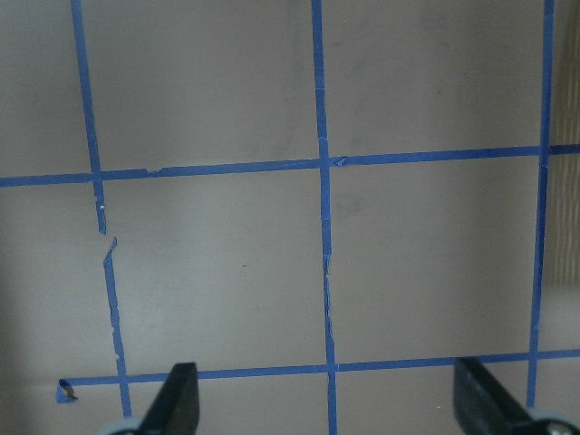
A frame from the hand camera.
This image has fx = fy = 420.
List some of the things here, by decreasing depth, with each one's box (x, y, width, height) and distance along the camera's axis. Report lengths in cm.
blue tape: [127, 373, 42, 10], 49.3 cm
blue tape: [198, 364, 129, 15], 49.3 cm
blue tape: [59, 376, 61, 11], 49.2 cm
blue tape: [338, 353, 190, 19], 49.1 cm
blue tape: [537, 349, 43, 11], 49.1 cm
blue tape: [103, 237, 28, 180], 46.9 cm
blue tape: [0, 173, 92, 15], 45.2 cm
blue tape: [102, 159, 218, 21], 45.1 cm
blue tape: [311, 0, 26, 435], 45.1 cm
blue tape: [332, 146, 207, 21], 45.1 cm
blue tape: [527, 0, 27, 408], 44.5 cm
blue tape: [71, 0, 35, 235], 42.8 cm

